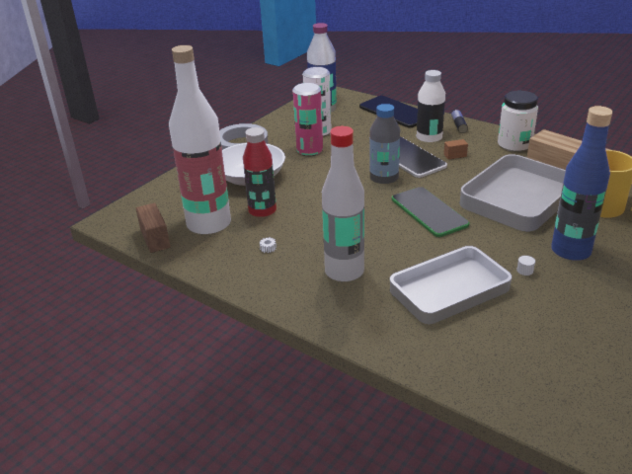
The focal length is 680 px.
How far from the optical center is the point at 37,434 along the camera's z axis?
179.8 cm

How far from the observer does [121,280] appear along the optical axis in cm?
233.1

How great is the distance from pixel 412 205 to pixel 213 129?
14.15 inches

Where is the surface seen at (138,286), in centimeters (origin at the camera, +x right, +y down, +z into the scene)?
(-59.7, 16.8, 230.0)

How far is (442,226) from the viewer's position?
43.72 inches

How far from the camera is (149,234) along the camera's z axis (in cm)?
107.6

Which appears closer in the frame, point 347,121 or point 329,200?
point 329,200

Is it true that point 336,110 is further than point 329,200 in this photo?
Yes

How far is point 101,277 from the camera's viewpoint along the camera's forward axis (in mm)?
2349

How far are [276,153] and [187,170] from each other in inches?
10.48

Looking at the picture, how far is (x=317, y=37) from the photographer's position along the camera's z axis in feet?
4.70

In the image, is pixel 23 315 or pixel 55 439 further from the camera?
pixel 23 315

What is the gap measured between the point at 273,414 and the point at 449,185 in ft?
2.93

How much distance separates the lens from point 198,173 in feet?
3.51

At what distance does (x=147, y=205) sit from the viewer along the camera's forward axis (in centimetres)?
112.8

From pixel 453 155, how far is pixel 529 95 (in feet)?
0.59

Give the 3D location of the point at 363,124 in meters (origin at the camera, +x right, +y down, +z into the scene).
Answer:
(0.102, -0.238, 1.454)
